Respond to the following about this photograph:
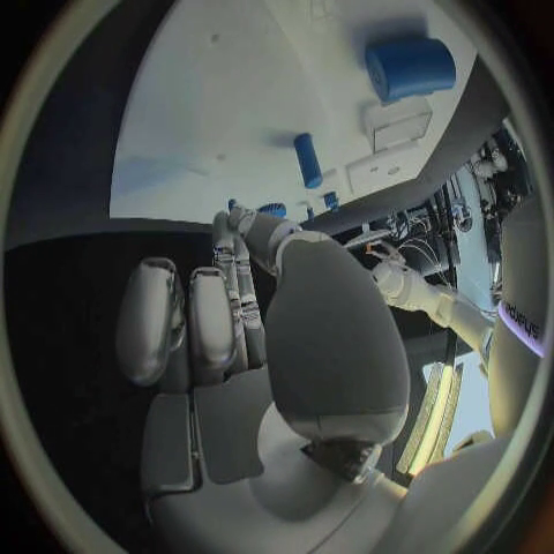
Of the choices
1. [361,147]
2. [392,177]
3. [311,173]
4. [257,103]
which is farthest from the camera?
[392,177]

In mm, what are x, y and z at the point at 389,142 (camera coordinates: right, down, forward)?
(125, -115, 113)

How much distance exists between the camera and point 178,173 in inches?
4.79

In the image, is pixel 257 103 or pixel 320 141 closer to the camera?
pixel 257 103

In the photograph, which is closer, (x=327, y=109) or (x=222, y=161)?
(x=327, y=109)

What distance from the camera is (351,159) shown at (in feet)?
0.561

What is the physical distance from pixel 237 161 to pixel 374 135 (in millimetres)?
137

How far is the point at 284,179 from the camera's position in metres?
0.192

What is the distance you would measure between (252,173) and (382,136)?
144 millimetres

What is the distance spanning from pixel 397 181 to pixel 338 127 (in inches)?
9.68

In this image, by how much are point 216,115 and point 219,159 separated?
44mm

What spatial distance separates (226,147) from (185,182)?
5.7 cm

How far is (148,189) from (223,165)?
0.083 meters

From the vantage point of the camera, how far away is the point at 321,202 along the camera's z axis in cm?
29.6

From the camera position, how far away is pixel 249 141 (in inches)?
4.67

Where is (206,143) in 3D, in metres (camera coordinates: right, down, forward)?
(-0.056, -0.089, 0.104)

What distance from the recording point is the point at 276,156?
0.483ft

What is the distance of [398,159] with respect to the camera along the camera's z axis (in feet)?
0.541

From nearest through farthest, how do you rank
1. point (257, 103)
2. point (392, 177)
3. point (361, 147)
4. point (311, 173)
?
point (257, 103) < point (311, 173) < point (361, 147) < point (392, 177)

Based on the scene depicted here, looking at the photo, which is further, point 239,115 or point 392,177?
point 392,177

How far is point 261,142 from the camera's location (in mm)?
123

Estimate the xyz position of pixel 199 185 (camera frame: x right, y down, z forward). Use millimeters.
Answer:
(-82, -81, 150)

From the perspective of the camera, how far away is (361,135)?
0.129 metres
